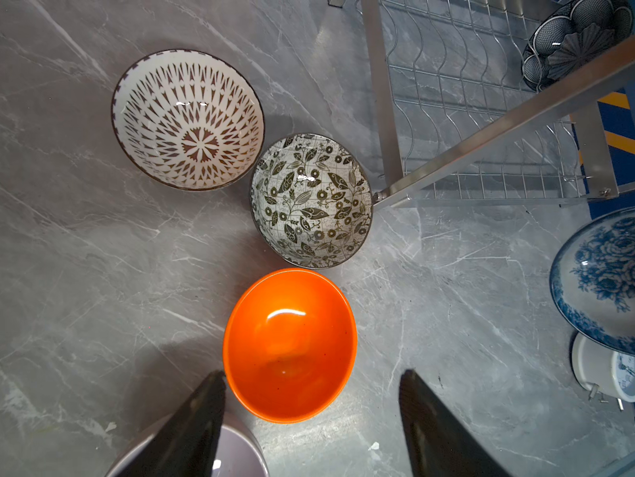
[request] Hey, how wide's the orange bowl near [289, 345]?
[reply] 0.109 m
